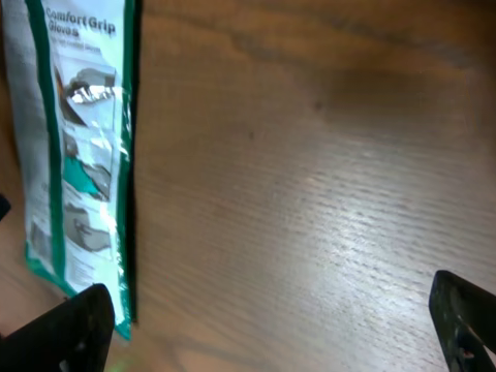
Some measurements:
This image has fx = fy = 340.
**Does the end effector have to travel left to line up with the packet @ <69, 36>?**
Yes

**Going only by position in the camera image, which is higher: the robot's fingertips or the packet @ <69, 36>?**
The packet @ <69, 36>

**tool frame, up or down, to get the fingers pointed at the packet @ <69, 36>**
up

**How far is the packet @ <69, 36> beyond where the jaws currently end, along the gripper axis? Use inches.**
5.4

